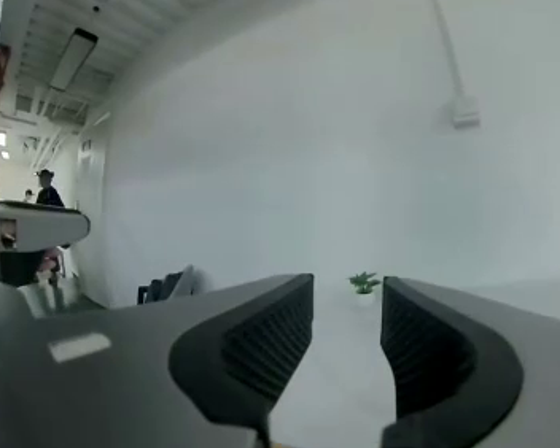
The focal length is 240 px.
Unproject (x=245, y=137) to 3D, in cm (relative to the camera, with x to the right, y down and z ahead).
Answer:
(-17.1, -39.3, 108.9)

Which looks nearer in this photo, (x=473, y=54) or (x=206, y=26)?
(x=473, y=54)

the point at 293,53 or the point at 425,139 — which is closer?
the point at 425,139

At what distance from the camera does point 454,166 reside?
0.595m

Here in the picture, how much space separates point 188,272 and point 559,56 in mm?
1804

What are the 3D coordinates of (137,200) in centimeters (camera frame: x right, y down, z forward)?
(-107.3, -12.9, 178.9)

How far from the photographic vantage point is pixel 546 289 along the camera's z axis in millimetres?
464

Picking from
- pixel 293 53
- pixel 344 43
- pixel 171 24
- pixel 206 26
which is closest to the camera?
pixel 344 43

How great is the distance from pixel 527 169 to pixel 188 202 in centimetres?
154.2

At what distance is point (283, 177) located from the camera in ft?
3.205

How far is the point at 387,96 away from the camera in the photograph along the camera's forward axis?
2.259ft

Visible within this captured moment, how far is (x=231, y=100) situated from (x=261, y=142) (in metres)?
0.331

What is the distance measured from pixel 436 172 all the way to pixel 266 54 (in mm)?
958

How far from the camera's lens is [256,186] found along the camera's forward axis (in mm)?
1067

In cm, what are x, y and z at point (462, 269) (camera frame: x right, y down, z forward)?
(54.8, 17.4, 62.2)

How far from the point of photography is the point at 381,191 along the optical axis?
2.455 feet

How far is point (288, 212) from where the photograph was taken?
0.978 metres

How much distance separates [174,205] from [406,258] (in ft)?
4.257

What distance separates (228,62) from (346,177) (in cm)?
95.6

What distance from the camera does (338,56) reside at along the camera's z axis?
30.69 inches

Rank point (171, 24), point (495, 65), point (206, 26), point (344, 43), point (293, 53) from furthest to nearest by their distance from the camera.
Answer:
point (171, 24) → point (206, 26) → point (293, 53) → point (344, 43) → point (495, 65)

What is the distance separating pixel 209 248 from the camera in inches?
50.87

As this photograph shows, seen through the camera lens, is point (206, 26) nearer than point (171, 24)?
Yes
